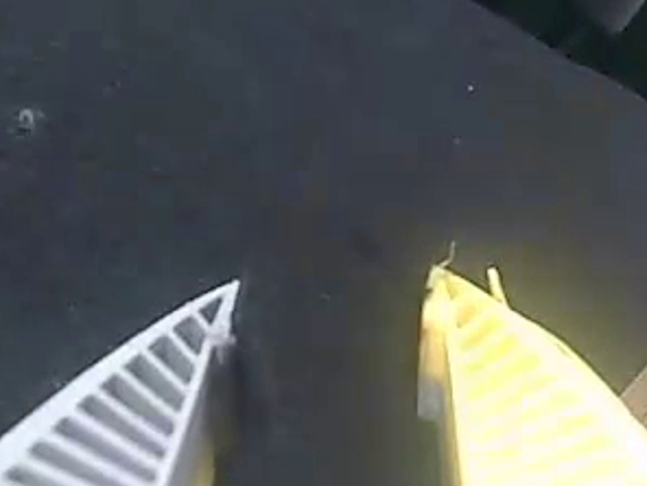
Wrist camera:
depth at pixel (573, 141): 38.1 cm
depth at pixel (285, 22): 35.8 cm
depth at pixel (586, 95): 40.8 cm
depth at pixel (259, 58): 33.8 cm
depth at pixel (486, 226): 32.7 cm
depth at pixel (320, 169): 31.3 cm
